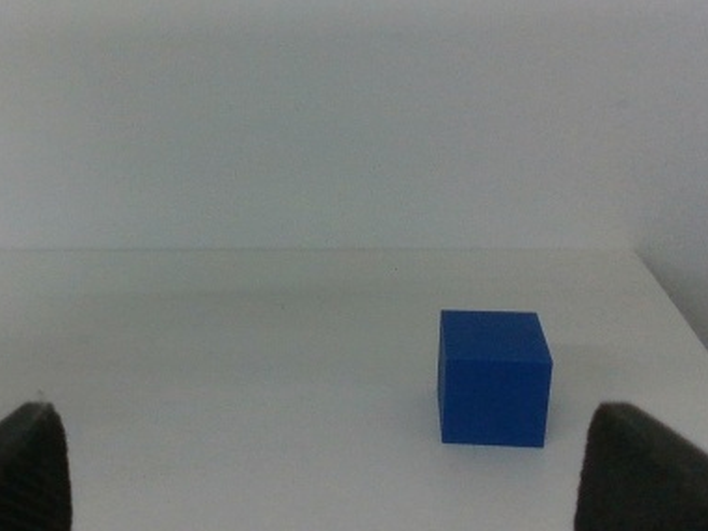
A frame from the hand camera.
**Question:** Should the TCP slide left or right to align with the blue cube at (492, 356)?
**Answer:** right

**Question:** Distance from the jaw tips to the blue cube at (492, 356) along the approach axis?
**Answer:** approx. 26.9 centimetres

